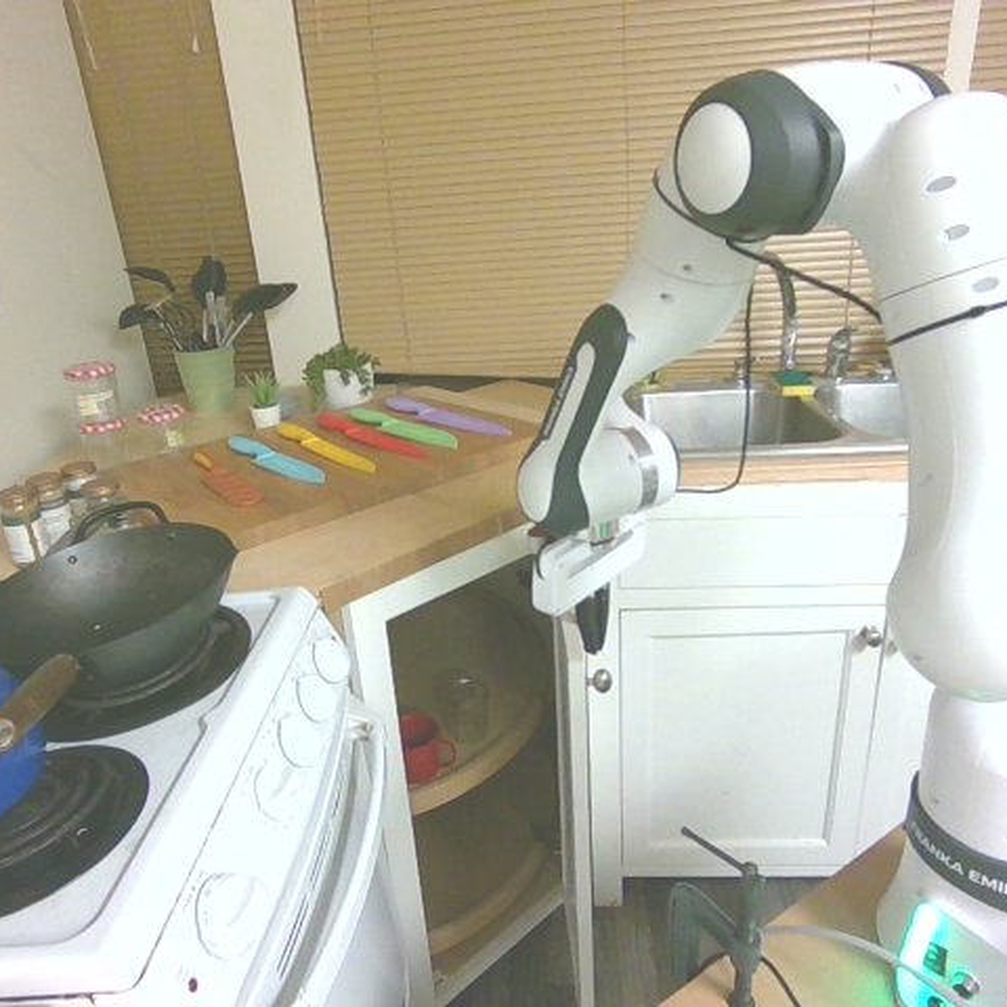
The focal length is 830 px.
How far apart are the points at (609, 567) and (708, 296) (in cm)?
42.5
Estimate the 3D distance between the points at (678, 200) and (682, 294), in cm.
7.7
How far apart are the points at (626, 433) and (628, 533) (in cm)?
21.4
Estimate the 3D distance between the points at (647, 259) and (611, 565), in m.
0.435
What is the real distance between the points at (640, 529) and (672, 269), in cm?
43.4
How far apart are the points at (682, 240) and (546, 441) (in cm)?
24.1
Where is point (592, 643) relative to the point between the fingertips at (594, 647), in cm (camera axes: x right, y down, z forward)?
-0.5, -0.8, -1.4
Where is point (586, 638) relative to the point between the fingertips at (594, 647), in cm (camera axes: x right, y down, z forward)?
-1.2, -1.3, -0.9
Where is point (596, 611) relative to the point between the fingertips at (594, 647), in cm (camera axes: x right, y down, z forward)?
-0.2, -5.1, -3.3
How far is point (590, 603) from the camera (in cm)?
104.2
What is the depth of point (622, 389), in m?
0.767
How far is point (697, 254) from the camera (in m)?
0.684
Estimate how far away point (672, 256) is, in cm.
69.7
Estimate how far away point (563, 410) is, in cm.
80.7
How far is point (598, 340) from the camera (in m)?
0.751
